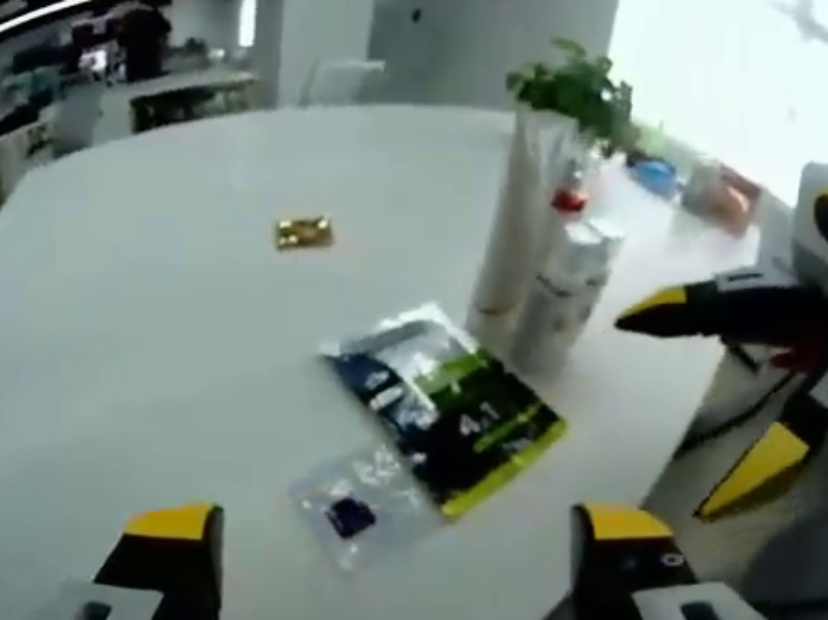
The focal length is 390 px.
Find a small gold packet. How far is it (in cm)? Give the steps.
Position in the image: (295, 232)
Opposite edges: (276, 235), (333, 230)
Size in the image = √((333 − 276)² + (235 − 230)²) = 57 px
Real size ≈ 6.6 cm
Distance from the camera = focal length × real size / size in the image = 390 × 6.6 / 57 = 45.2 cm
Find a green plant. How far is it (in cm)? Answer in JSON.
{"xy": [575, 87], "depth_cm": 77.4}
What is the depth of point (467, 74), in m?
2.589
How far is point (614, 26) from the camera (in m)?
1.607
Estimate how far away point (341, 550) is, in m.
0.190
